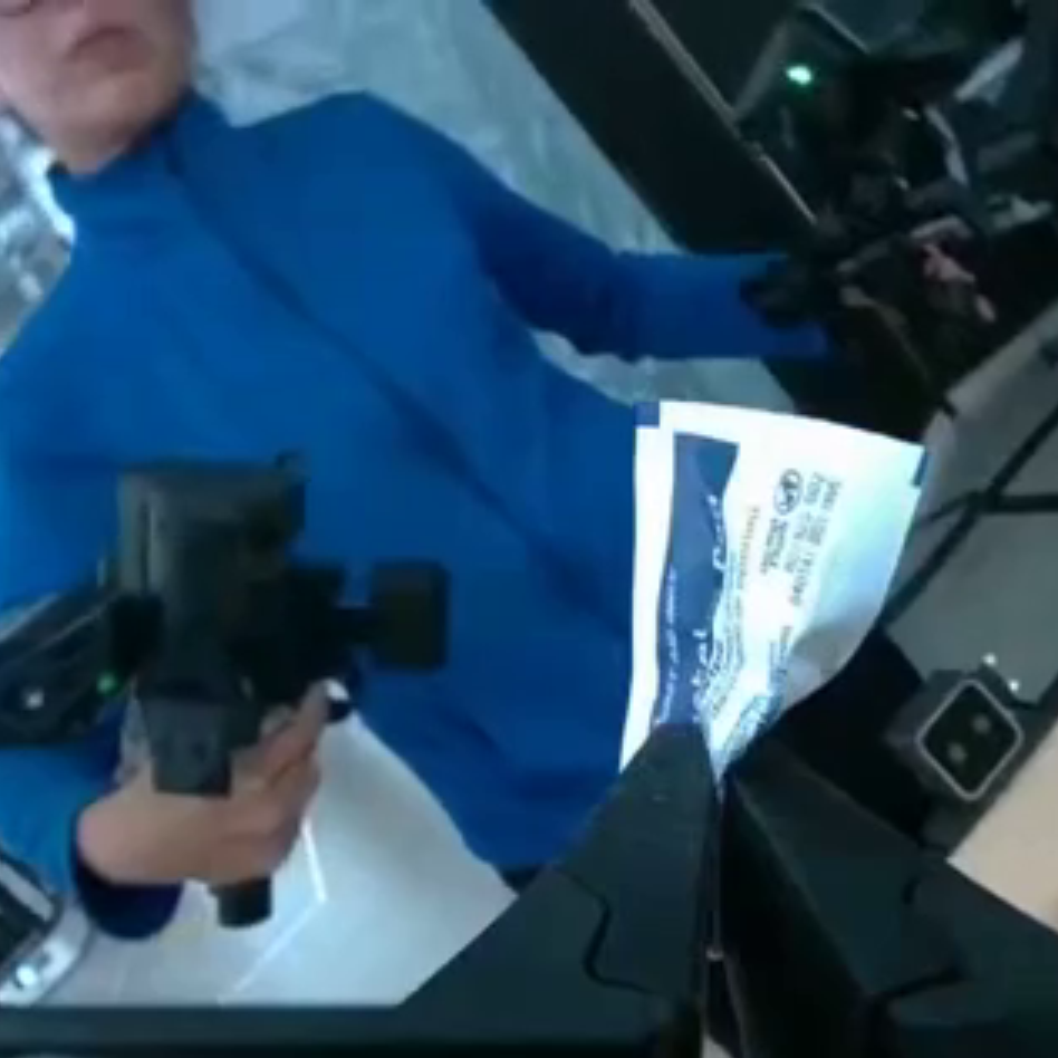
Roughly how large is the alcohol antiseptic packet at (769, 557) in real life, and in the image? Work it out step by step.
Real span ~ 2.9 cm
Endpoints: (750, 741), (784, 418)
Apparent span = sqrt((784 - 750)**2 + (741 - 418)**2) = 325 px
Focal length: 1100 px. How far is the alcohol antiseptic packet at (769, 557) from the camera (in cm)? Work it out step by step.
Distance from the camera = focal length * real span / apparent span = 1100 * 2.9 / 325 = 9.8 cm
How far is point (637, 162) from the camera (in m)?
2.258
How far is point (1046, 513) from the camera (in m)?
2.325
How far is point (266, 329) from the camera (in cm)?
64.8
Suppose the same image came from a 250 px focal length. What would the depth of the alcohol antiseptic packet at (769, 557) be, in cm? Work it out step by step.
Distance from the camera = focal length * real span / apparent span = 250 * 2.9 / 325 = 2.2 cm
